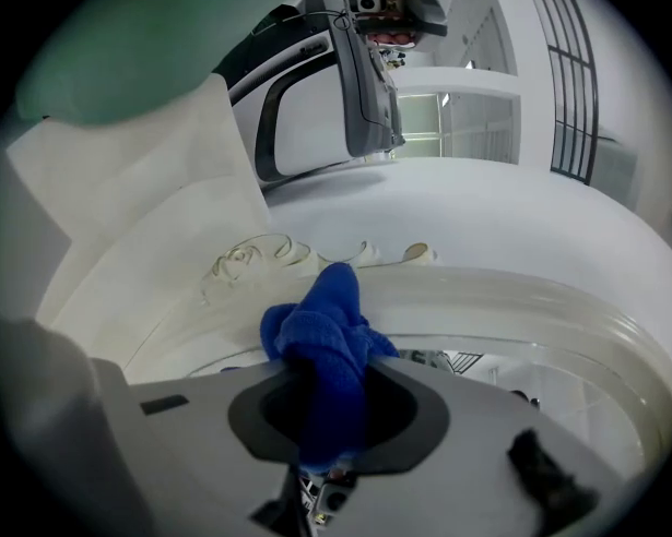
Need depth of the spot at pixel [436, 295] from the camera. 10.4 cm
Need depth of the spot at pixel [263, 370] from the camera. 7.2 cm
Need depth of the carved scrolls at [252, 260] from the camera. 20.5 cm
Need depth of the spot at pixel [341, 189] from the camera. 62.5 cm
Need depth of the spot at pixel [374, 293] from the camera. 11.9 cm
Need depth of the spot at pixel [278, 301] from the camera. 13.8 cm
